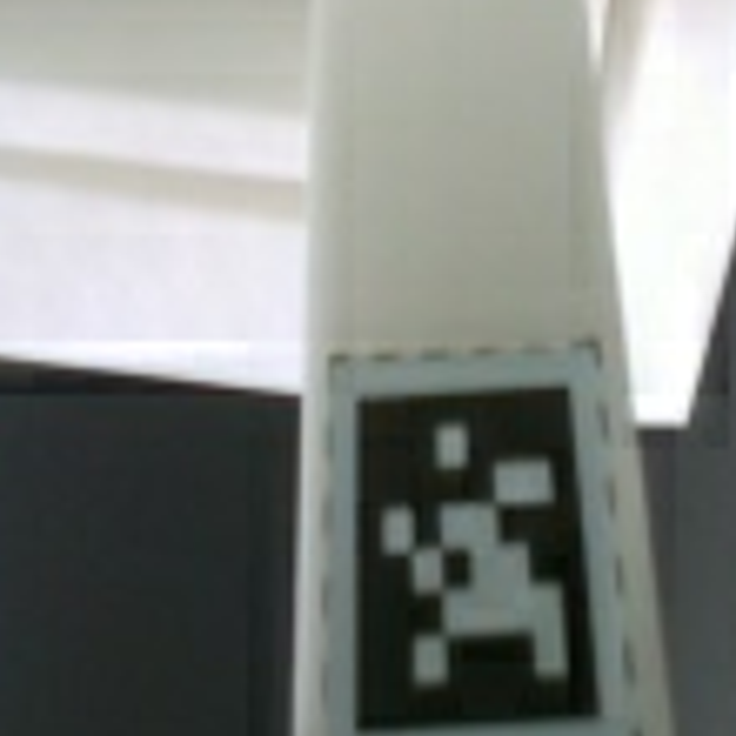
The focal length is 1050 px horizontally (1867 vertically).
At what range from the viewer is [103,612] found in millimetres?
240

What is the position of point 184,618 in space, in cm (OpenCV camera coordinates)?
(-4.2, 3.2, 24.2)

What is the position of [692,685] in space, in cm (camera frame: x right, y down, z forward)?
(7.9, 4.4, 25.3)

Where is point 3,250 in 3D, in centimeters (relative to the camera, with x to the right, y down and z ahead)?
(-5.7, -1.0, 16.9)

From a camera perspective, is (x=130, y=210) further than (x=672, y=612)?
No

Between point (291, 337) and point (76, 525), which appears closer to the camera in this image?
point (291, 337)

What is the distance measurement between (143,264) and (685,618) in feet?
0.461

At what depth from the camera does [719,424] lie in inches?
8.79

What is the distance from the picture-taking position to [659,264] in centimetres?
17.3

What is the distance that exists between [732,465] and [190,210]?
4.96 inches

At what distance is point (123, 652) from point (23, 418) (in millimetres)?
42

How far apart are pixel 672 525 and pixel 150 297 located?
0.123 metres

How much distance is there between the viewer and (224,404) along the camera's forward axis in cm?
21.9

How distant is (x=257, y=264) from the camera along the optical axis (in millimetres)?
170

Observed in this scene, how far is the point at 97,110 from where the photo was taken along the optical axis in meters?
0.160

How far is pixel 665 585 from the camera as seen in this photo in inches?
9.49

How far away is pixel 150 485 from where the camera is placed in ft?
0.744

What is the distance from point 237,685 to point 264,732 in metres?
0.011

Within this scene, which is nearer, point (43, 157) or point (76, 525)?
point (43, 157)

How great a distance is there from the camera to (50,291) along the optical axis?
0.171 m
